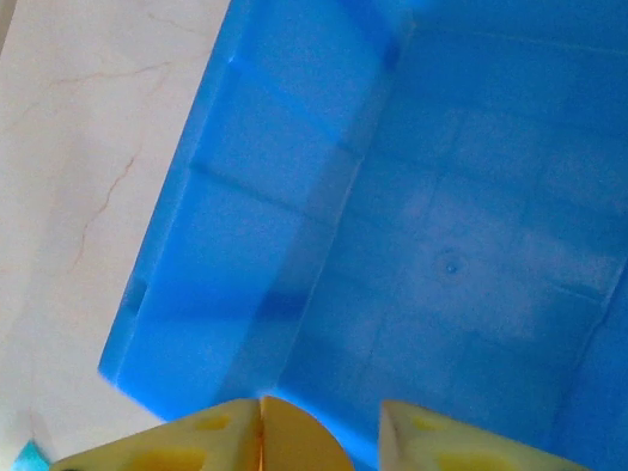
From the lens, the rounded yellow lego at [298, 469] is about 8.2 cm away.
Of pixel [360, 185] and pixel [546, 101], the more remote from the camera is pixel [360, 185].
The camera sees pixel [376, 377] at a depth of 22.5 cm.
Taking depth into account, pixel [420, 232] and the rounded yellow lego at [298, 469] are 16.0 cm apart.
